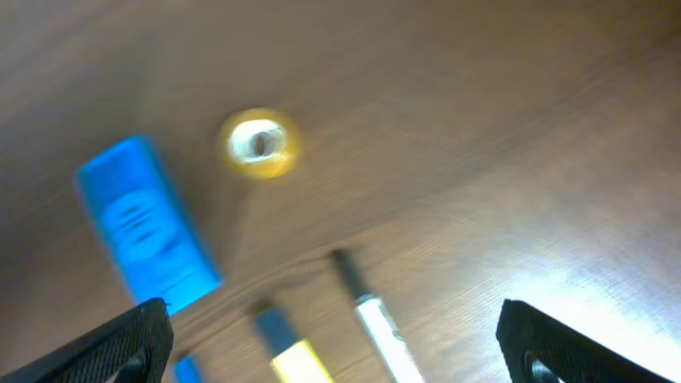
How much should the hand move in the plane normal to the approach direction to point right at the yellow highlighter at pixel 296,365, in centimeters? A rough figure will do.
3 left, 16 down
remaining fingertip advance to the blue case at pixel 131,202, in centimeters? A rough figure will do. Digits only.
17
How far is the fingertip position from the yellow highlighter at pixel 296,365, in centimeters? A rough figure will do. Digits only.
19
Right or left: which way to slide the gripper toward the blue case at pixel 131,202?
left
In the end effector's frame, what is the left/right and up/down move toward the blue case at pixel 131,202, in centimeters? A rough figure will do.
16 left, 5 down
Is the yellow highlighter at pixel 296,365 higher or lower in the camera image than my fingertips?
lower
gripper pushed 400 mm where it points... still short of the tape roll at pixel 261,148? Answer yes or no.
no
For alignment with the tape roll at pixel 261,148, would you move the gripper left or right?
left
